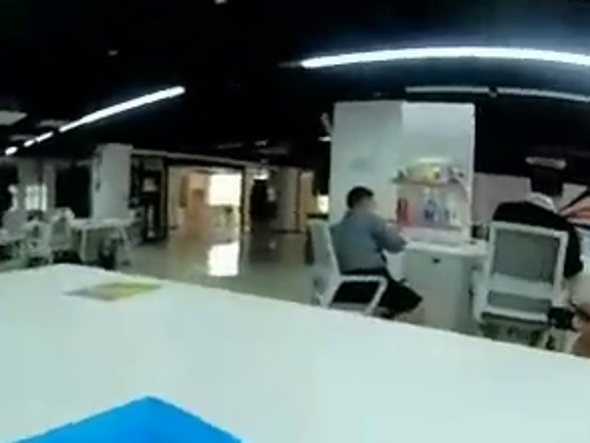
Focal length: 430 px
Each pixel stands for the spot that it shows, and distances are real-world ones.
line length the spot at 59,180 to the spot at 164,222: 1.60 meters
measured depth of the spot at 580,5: 2.19 meters
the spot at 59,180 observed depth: 4.81 meters
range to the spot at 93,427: 0.30 meters
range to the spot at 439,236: 3.60 meters
